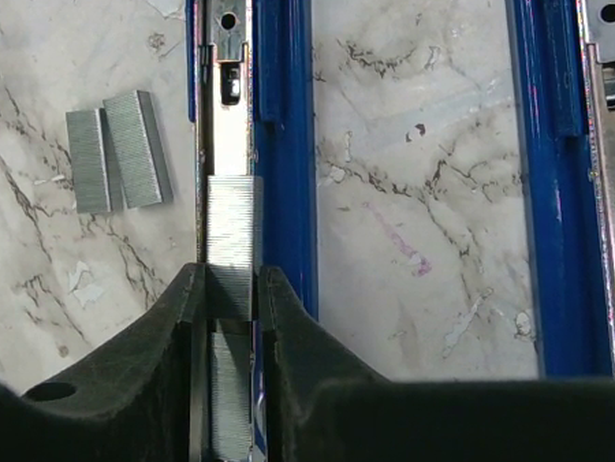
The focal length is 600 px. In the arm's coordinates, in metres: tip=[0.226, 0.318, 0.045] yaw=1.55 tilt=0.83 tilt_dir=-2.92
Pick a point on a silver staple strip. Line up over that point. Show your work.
Silver staple strip: at (228, 342)
Going straight down, the gripper lands at: (238, 276)
Gap right in the image ≈ -0.004 m
Gap up in the image ≈ -0.018 m
Image right, in the arm's axes = (cos(yaw), sin(yaw)) = (cos(1.55), sin(1.55)) = (0.021, 1.000)
Image up, in the arm's axes = (-sin(yaw), cos(yaw)) = (-1.000, 0.021)
Move = gap right · image right + gap up · image up = -0.004 · (0.021, 1.000) + (-0.018) · (-1.000, 0.021) = (0.018, -0.004) m
Target = tip + move = (0.226, 0.318) + (0.018, -0.004) = (0.244, 0.314) m
Length of the move = √(0.018² + (-0.004)²) = 0.018 m
Lined up before moving (within 0.02 m)? 0.018 < 0.02, so yes
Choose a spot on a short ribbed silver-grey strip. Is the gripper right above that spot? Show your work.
Short ribbed silver-grey strip: at (129, 108)
Going straight down, the gripper lands at: (238, 276)
Gap right in the image ≈ -0.042 m
Gap up in the image ≈ 0.045 m
Image right, in the arm's axes = (cos(yaw), sin(yaw)) = (cos(1.55), sin(1.55)) = (0.021, 1.000)
Image up, in the arm's axes = (-sin(yaw), cos(yaw)) = (-1.000, 0.021)
Move = gap right · image right + gap up · image up = -0.042 · (0.021, 1.000) + 0.045 · (-1.000, 0.021) = (-0.046, -0.041) m
Target = tip + move = (0.226, 0.318) + (-0.046, -0.041) = (0.180, 0.277) m
Length of the move = √((-0.046)² + (-0.041)²) = 0.062 m
Lined up (within 0.02 m)? 0.062 ≥ 0.02, so no
